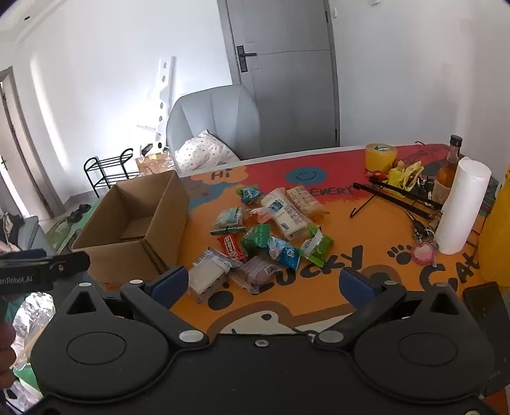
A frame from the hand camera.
> If the green snack packet at <257, 237> is tapped gently on its right side as the camera sees it, so it shifts a bit, are the white paper roll and the green snack packet at <257, 237> further apart or closer together afterwards?
further apart
> Should a rope on the cardboard box at <121, 254> be pulled leftwards to centre it in the frame?
no
> Which way do you tap the white paper roll, left or right in this view, to open the gap between it and the green snack packet at <257, 237>?
right
